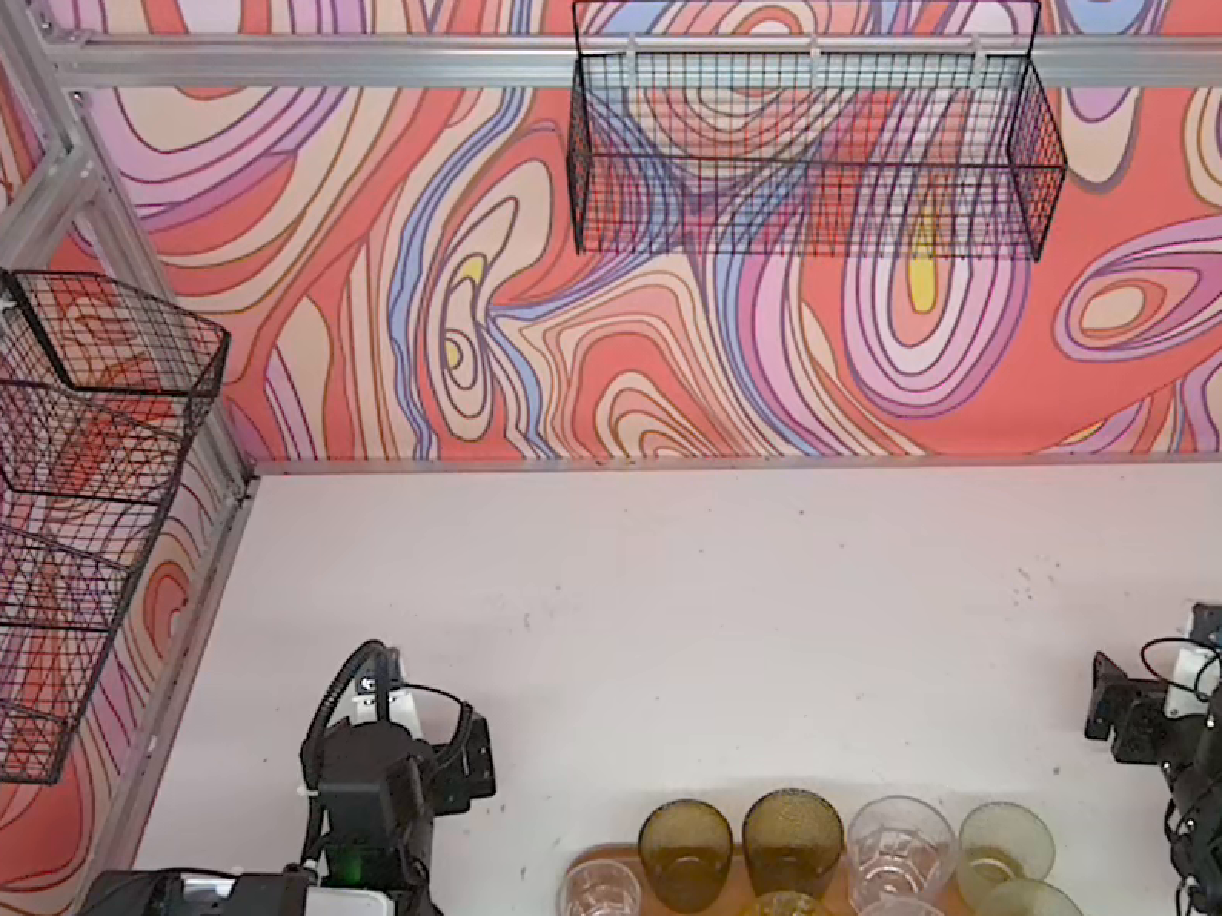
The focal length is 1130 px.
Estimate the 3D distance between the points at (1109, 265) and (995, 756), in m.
0.488
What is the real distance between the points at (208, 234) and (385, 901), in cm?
67.4
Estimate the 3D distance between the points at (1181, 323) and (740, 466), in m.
0.480
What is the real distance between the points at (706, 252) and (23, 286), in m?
0.567
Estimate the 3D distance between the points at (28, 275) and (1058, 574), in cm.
92.9
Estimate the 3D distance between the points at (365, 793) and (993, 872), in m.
0.510
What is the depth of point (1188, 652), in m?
0.853
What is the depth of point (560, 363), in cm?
117.5
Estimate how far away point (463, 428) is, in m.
1.232
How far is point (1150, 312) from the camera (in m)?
1.138
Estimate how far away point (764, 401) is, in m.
1.220
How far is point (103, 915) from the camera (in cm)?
49.4
